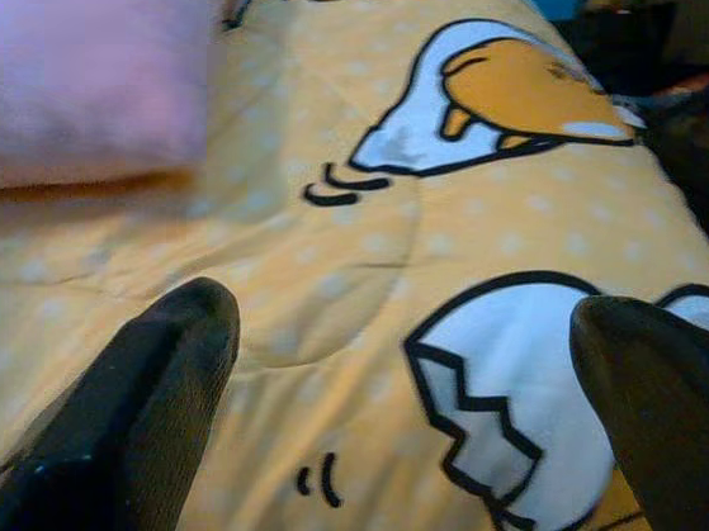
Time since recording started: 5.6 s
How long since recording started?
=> 5.6 s
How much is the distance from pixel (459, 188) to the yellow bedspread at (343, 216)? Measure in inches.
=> I get 2.3 inches.
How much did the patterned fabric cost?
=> I can't tell its price from the photo.
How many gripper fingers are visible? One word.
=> Two
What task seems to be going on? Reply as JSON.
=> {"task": "unclear, possibly handling or tidying bedding"}
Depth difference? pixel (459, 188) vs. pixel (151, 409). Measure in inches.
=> Approximately 7.3 inches.
